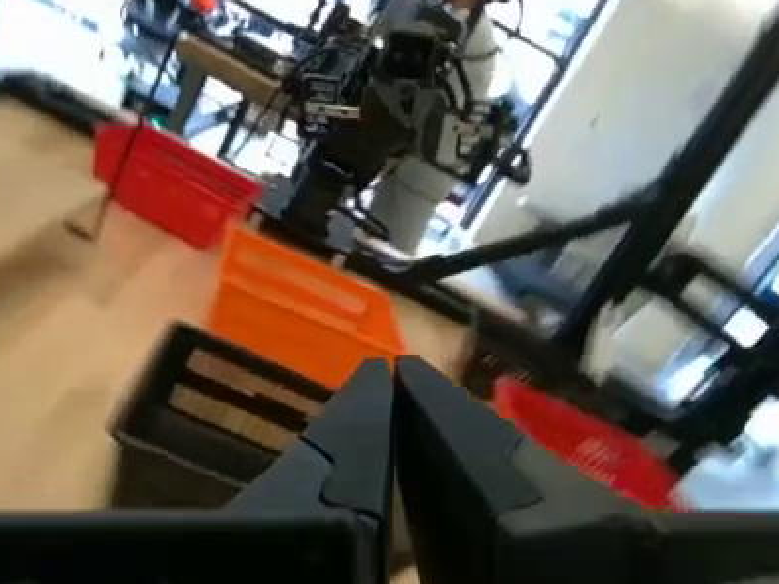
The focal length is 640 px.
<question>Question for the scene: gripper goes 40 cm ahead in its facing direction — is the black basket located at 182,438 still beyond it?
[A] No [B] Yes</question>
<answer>[A]</answer>
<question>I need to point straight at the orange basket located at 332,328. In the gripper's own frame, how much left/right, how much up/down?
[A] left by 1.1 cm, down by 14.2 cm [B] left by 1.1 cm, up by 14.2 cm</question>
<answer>[A]</answer>
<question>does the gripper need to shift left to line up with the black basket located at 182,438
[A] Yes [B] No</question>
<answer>[A]</answer>
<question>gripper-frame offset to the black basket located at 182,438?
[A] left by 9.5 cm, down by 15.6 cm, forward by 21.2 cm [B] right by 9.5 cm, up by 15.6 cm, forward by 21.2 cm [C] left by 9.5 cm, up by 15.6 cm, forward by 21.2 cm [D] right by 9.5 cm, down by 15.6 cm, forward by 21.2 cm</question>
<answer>[A]</answer>
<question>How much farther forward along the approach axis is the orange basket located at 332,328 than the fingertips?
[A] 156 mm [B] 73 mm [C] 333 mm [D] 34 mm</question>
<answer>[C]</answer>
